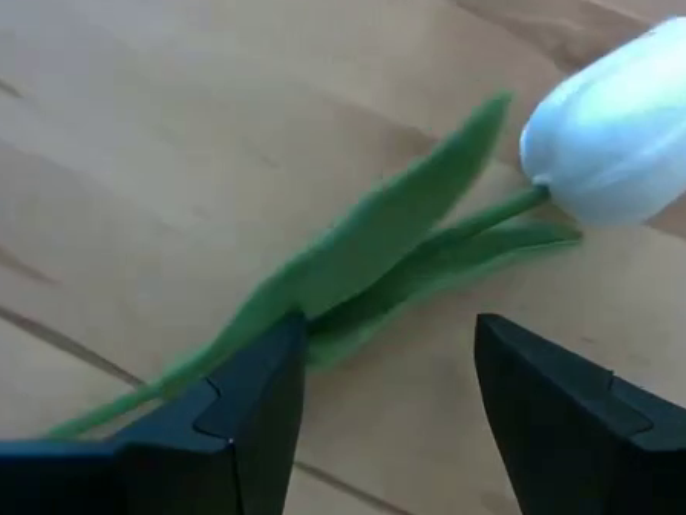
Operator: how far up or down should you move the gripper, in its own frame, to line up on the white tulip at <639, 126> in cm? Use signs: + is down.
Robot: -4.6
Operator: Which way is the white tulip at <639, 126>, left or right of the gripper jaws?
Robot: right
